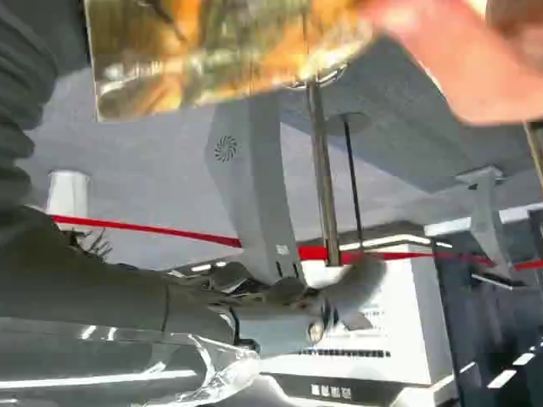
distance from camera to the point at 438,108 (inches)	85.0
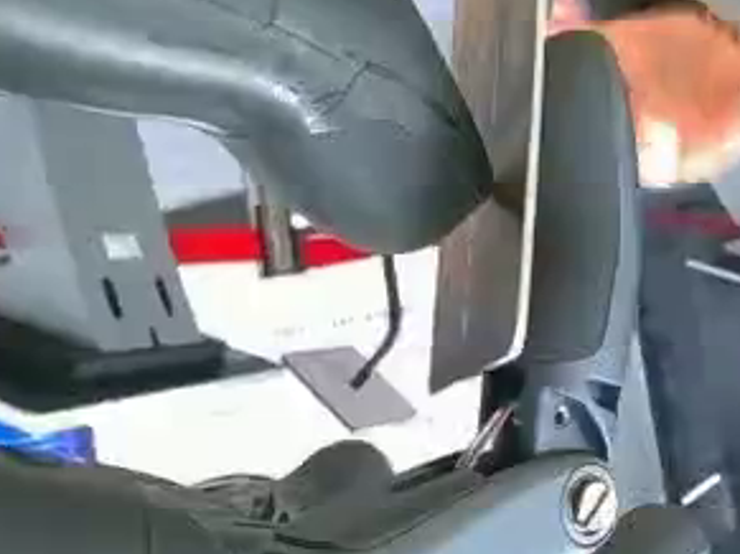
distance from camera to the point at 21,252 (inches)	48.7
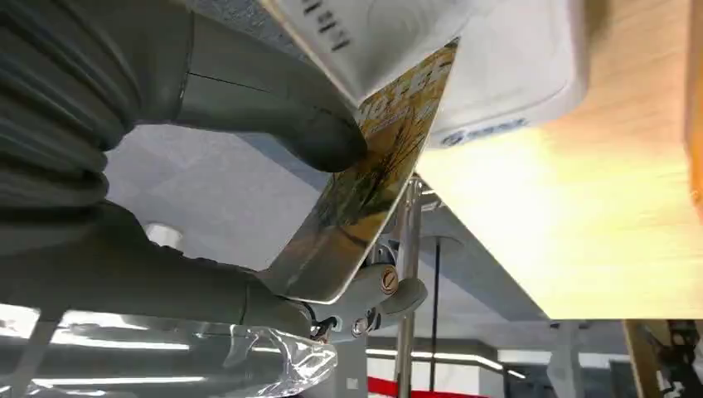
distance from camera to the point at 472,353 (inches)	194.1
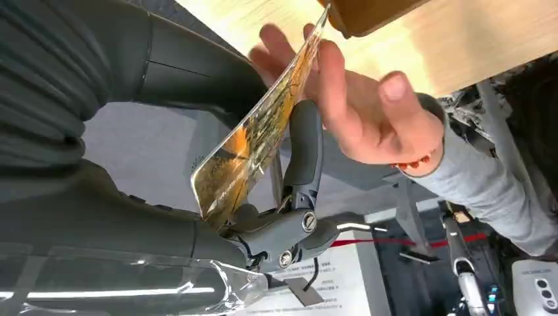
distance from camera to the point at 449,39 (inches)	14.7
